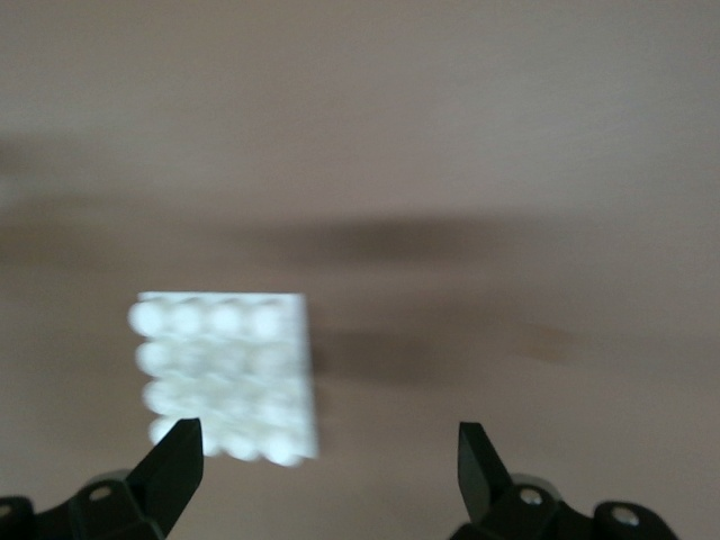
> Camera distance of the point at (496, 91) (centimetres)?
About 24.9cm.
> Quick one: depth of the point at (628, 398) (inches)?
About 10.5in.
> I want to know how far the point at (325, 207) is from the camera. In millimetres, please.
About 289mm.
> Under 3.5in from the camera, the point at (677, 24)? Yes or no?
No.
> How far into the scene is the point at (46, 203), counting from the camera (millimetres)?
About 344mm.
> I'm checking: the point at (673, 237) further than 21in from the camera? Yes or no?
No.
